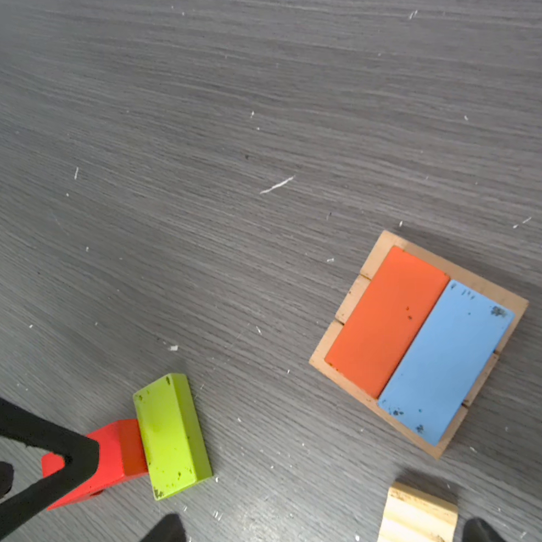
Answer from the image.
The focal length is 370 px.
Measuring distance in pixels from the image's bottom edge, which of the wood block tower at (352, 300) or the plain tan wooden cube at (418, 535) is closer? Answer: the plain tan wooden cube
From the viewpoint of someone looking back toward the camera, is the plain tan wooden cube at (418, 535) on their left or right? Answer: left
